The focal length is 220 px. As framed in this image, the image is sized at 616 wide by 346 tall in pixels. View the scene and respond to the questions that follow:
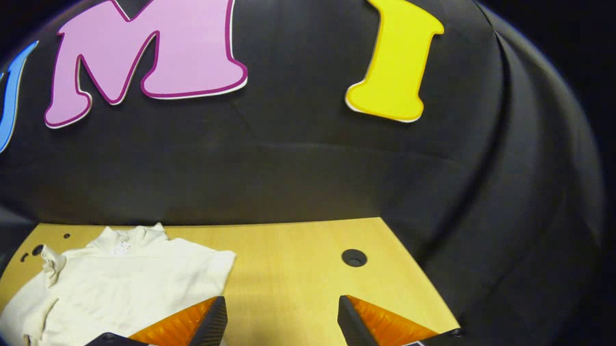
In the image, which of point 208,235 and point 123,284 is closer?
point 123,284

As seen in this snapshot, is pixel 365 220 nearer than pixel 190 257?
No

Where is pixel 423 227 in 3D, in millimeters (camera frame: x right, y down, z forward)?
(350, 165, 570)

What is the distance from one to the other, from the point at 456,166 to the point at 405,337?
0.558 metres

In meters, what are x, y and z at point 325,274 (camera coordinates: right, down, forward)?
(0.038, 0.207, 0.359)

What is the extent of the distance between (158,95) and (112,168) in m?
0.189

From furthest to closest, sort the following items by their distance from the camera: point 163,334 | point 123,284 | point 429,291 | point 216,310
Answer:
point 429,291, point 123,284, point 216,310, point 163,334

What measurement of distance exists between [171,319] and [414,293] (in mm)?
414

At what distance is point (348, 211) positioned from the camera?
20.28 inches

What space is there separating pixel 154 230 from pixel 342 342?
463 millimetres

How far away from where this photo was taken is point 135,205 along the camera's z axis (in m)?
0.356

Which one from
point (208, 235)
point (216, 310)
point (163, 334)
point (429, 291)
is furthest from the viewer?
point (208, 235)

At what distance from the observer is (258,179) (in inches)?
15.55

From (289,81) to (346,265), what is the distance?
14.94 inches

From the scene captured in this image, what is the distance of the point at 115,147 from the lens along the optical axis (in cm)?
26.3

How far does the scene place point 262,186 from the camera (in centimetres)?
40.7

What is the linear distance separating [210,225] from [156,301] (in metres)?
0.247

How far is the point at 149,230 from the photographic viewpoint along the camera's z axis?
38.4 cm

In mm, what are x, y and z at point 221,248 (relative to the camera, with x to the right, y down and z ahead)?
(-172, 171, 390)

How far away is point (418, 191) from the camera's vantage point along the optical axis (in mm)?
519

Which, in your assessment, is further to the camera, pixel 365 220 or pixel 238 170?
pixel 365 220

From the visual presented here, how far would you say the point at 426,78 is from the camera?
0.346m

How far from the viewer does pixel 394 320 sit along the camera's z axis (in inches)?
3.53
